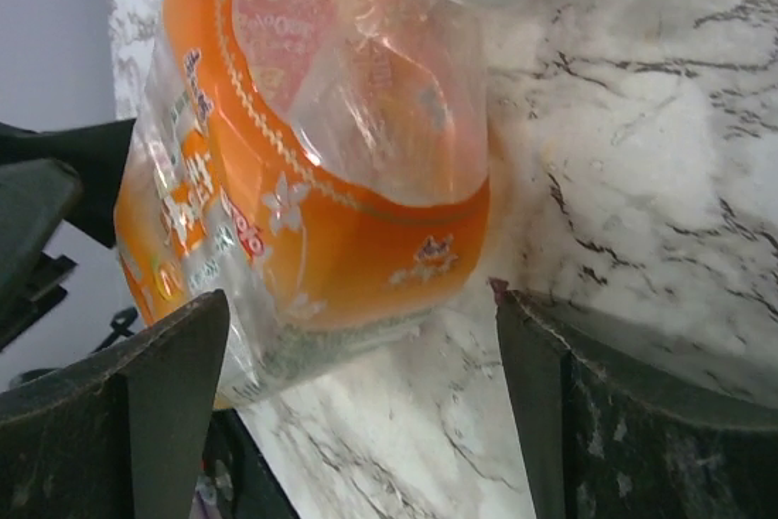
Q1. Give the along-axis distance from the fingertip plane to the bottle. In centimeters, please.
A1. 2.2 cm

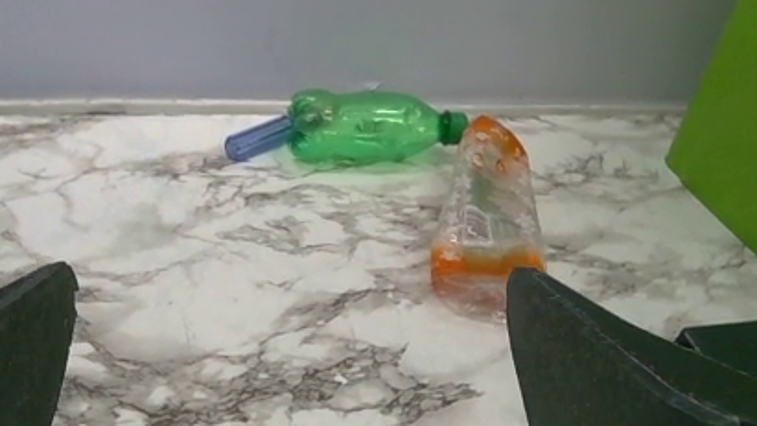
Q2. Give the along-axis distance from the fingertip plane to the bottle located at (487, 238). In centimeters, please.
A2. 23.6 cm

